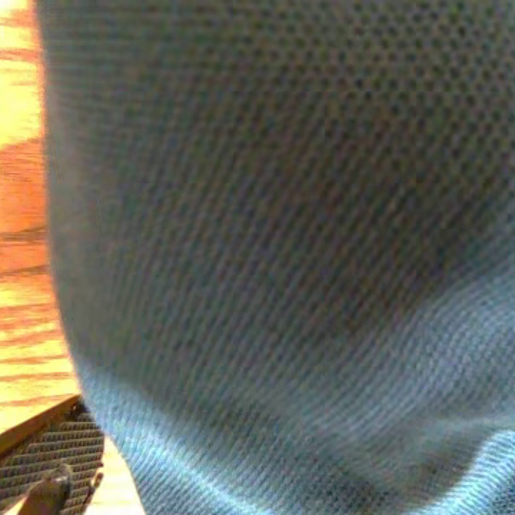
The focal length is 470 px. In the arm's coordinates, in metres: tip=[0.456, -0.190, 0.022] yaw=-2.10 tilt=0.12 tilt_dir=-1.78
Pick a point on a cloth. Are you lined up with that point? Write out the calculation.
Cloth: at (415, 208)
Spot straight below the gripper: (322, 423)
Gap right in the picture ≈ 0.012 m
Gap up in the picture ≈ 0.050 m
Picture right, in the arm's axes = (cos(yaw), sin(yaw)) = (cos(-2.10), sin(-2.10)) = (-0.505, -0.863)
Picture up, in the arm's axes = (-sin(yaw), cos(yaw)) = (0.863, -0.505)
Move = gap right · picture right + gap up · picture up = 0.012 · (-0.505, -0.863) + 0.050 · (0.863, -0.505) = (0.037, -0.036) m
Goal = tip + move = (0.456, -0.190) + (0.037, -0.036) = (0.493, -0.226) m
Length of the move = √(0.037² + (-0.036)²) = 0.052 m
Lined up (within 0.02 m)? 0.052 ≥ 0.02, so no
